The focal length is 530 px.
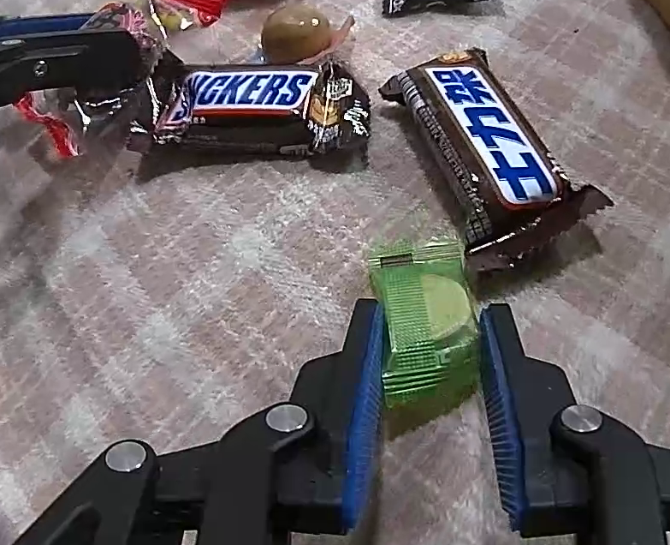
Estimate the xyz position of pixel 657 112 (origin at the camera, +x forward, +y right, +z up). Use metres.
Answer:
(0.150, 0.110, 0.052)

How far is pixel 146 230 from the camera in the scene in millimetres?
169

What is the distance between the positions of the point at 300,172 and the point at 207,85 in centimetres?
4.3

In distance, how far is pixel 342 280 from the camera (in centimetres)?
14.8

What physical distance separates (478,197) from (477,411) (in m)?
0.055

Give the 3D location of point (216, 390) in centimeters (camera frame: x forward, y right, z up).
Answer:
(14.2, -3.3, -3.3)

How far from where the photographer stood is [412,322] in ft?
0.398

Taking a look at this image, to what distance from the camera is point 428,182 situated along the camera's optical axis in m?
0.156

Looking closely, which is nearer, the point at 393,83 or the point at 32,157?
the point at 393,83

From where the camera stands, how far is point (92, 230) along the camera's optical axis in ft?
0.570

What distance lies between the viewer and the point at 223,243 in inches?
6.33

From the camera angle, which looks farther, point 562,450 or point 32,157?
point 32,157

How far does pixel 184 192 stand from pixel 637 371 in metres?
0.149

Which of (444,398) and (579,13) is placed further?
(579,13)

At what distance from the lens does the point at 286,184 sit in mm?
165

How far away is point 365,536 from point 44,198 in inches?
6.49

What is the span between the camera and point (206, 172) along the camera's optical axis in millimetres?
173
